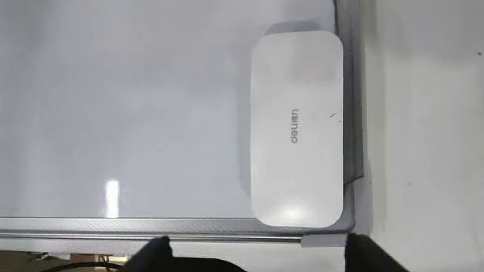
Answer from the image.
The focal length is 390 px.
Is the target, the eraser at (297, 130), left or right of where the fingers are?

right

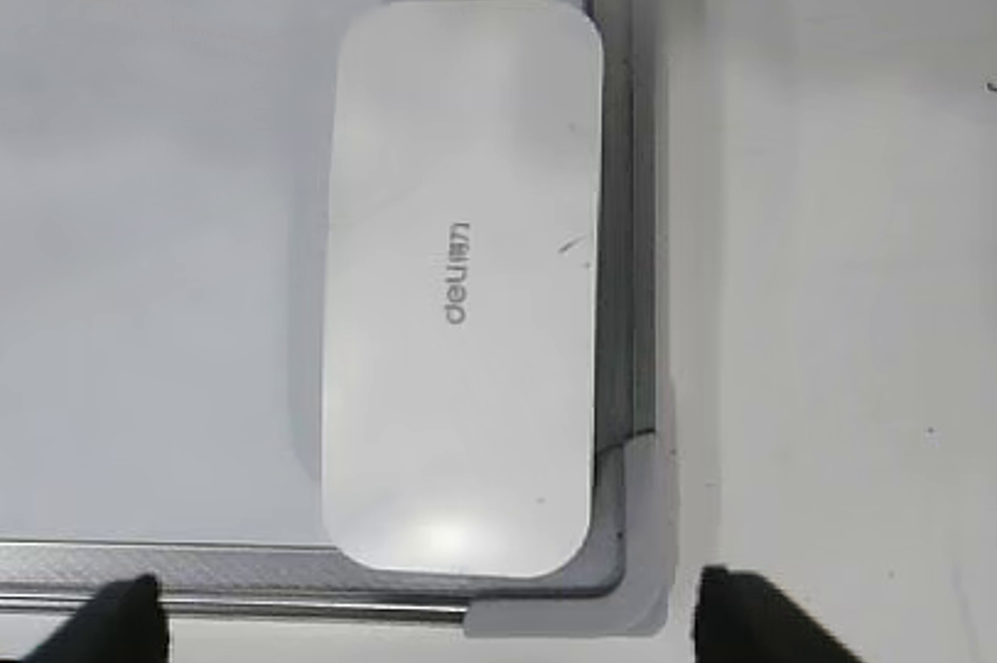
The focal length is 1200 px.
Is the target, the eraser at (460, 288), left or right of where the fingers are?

right

